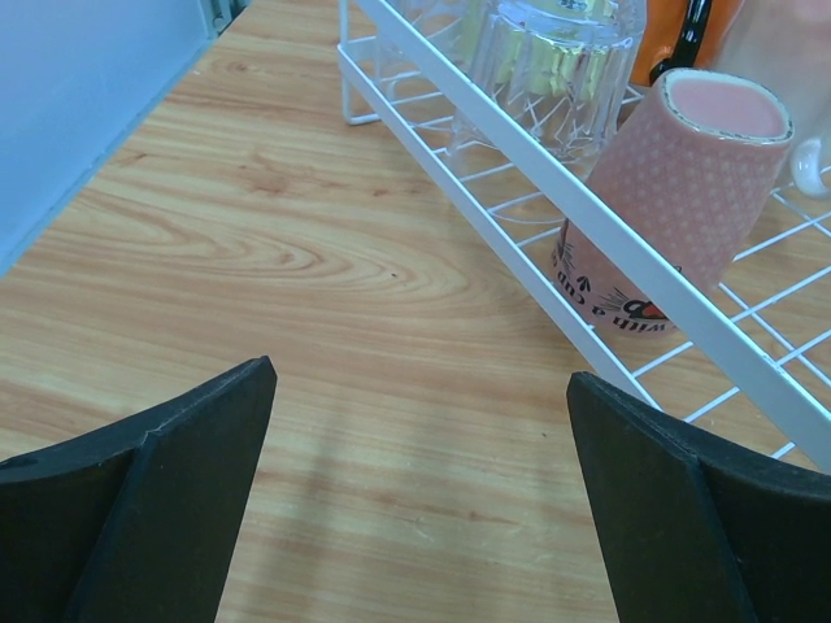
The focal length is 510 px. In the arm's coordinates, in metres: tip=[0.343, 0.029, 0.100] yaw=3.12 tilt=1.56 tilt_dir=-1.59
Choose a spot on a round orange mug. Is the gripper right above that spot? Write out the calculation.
Round orange mug: at (684, 33)
Where the gripper would land: (408, 486)
Error right in the image ≈ 0.143 m
Error up in the image ≈ 0.231 m
Image right, in the arm's axes = (cos(yaw), sin(yaw)) = (cos(3.12), sin(3.12)) = (-1.000, 0.022)
Image up, in the arm's axes = (-sin(yaw), cos(yaw)) = (-0.022, -1.000)
Move = error right × image right + error up × image up = 0.143 × (-1.000, 0.022) + 0.231 × (-0.022, -1.000) = (-0.148, -0.228) m
Target = tip + move = (0.343, 0.029) + (-0.148, -0.228) = (0.195, -0.199) m
Distance to move = √((-0.148)² + (-0.228)²) = 0.272 m
Lined up (within 0.02 m)? 0.272 ≥ 0.02, so no
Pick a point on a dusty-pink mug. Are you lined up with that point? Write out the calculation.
Dusty-pink mug: at (688, 171)
Where the gripper would land: (408, 486)
Error right in the image ≈ 0.081 m
Error up in the image ≈ 0.059 m
Image right, in the arm's axes = (cos(yaw), sin(yaw)) = (cos(3.12), sin(3.12)) = (-1.000, 0.022)
Image up, in the arm's axes = (-sin(yaw), cos(yaw)) = (-0.022, -1.000)
Move = error right × image right + error up × image up = 0.081 × (-1.000, 0.022) + 0.059 × (-0.022, -1.000) = (-0.082, -0.057) m
Target = tip + move = (0.343, 0.029) + (-0.082, -0.057) = (0.261, -0.028) m
Distance to move = √((-0.082)² + (-0.057)²) = 0.100 m
Lined up (within 0.02 m)? 0.100 ≥ 0.02, so no
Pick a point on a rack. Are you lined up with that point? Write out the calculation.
Rack: at (714, 330)
Where the gripper would land: (408, 486)
Error right in the image ≈ 0.082 m
Error up in the image ≈ 0.009 m
Image right, in the arm's axes = (cos(yaw), sin(yaw)) = (cos(3.12), sin(3.12)) = (-1.000, 0.022)
Image up, in the arm's axes = (-sin(yaw), cos(yaw)) = (-0.022, -1.000)
Move = error right × image right + error up × image up = 0.082 × (-1.000, 0.022) + 0.009 × (-0.022, -1.000) = (-0.082, -0.007) m
Target = tip + move = (0.343, 0.029) + (-0.082, -0.007) = (0.261, 0.022) m
Distance to move = √((-0.082)² + (-0.007)²) = 0.082 m
Lined up (within 0.02 m)? 0.082 ≥ 0.02, so no
